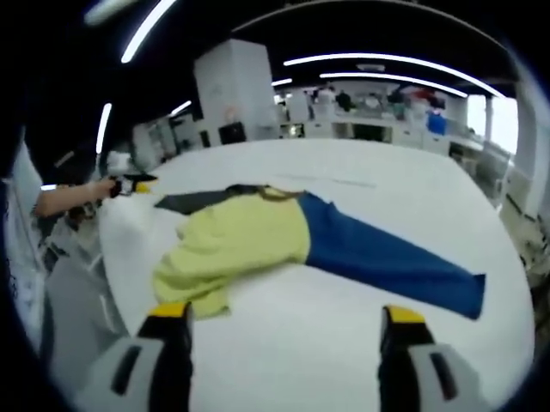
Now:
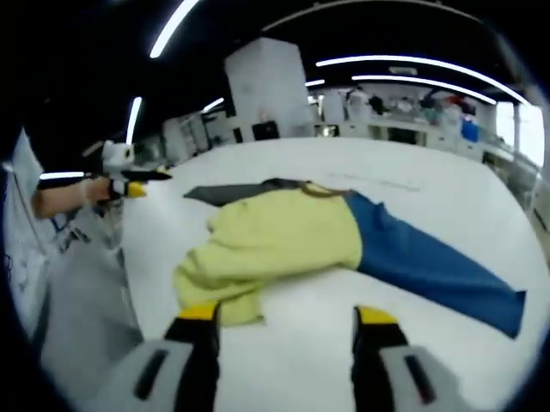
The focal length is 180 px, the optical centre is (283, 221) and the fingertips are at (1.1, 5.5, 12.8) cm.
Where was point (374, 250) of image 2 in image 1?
[322, 245]
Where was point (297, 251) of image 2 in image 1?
[255, 250]
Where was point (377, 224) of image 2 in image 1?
[327, 221]
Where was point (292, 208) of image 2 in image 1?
[251, 211]
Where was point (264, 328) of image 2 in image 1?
[229, 318]
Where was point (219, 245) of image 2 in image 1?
[189, 250]
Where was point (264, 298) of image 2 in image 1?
[228, 293]
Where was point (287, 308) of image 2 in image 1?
[249, 300]
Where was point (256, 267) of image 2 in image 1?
[221, 266]
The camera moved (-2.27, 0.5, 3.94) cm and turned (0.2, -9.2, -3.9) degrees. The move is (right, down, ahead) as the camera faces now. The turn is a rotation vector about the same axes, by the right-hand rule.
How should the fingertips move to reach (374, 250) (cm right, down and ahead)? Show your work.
Match in image 1: (322, 245)
Lens distortion: too large to triangulate
Depth by eye: about 23.1 cm
Right of the camera: about 13.0 cm
Down from the camera: about 4.1 cm
From the fingertips = (right, down, depth) - fingertips = (13.0, 4.1, 23.1) - (1.1, 5.5, 12.8) = (11.9, -1.4, 10.3) cm
Between the fingers? no
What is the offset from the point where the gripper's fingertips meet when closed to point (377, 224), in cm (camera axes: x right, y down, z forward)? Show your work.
Match in image 1: (327, 221)
Lens distortion: too large to triangulate
Depth by eye: about 27.4 cm
Right of the camera: about 15.9 cm
Down from the camera: about 0.5 cm
From the fingertips = (right, down, depth) - fingertips = (15.9, 0.5, 27.4) - (1.1, 5.5, 12.8) = (14.8, -5.0, 14.6) cm
Between the fingers? no
